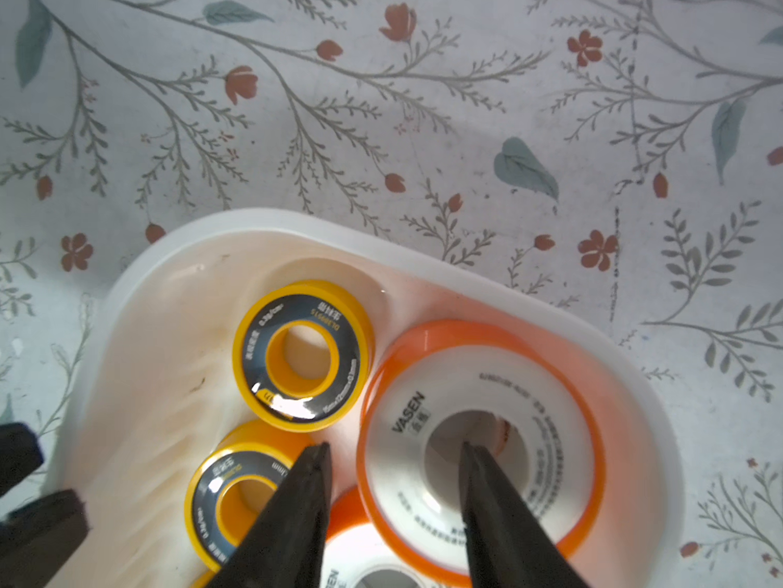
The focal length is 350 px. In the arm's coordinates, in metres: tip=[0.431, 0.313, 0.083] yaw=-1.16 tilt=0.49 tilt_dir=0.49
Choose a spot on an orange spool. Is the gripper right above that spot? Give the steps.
Orange spool: pixel (451, 365)
Going straight down, the gripper lands at: (396, 446)
Gap right in the image ≈ 0.017 m
Gap up in the image ≈ 0.023 m
Image right, in the arm's axes = (cos(yaw), sin(yaw)) = (cos(-1.16), sin(-1.16)) = (0.399, -0.917)
Image up, in the arm's axes = (-sin(yaw), cos(yaw)) = (0.917, 0.399)
Move = gap right × image right + gap up × image up = 0.017 × (0.399, -0.917) + 0.023 × (0.917, 0.399) = (0.028, -0.006) m
New position = tip + move = (0.431, 0.313) + (0.028, -0.006) = (0.459, 0.307) m
Distance to move = √(0.028² + (-0.006)²) = 0.029 m
Lined up (within 0.02 m)? 0.029 ≥ 0.02, so no
